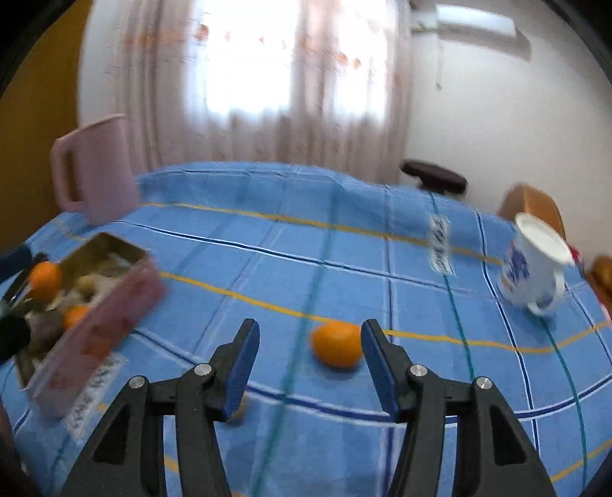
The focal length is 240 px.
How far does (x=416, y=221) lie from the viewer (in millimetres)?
301

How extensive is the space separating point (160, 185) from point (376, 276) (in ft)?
1.522

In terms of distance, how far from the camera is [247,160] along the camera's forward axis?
3.849 feet

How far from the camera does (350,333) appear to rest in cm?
15.7

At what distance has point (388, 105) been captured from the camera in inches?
64.78

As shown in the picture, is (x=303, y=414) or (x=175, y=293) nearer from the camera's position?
(x=303, y=414)

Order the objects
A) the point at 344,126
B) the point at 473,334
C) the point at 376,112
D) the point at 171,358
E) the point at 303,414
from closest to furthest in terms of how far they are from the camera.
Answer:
the point at 303,414
the point at 171,358
the point at 473,334
the point at 344,126
the point at 376,112

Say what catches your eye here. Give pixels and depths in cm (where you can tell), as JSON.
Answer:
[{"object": "blue checked tablecloth", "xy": [306, 248], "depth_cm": 28.6}, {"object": "box", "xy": [96, 328]}]

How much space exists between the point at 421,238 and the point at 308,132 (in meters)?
1.255

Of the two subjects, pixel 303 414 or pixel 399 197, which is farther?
pixel 399 197

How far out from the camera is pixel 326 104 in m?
1.274

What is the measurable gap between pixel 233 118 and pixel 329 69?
2.360 ft

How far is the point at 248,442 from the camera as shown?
0.113 metres

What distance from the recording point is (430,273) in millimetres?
260

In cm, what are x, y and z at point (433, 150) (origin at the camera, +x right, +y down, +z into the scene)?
(125.4, -113.2, 191.4)

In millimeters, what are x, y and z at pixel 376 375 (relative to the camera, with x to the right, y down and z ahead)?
(28, 46, 86)

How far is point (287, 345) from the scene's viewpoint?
17.9 cm

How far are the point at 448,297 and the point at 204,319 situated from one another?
0.252 m
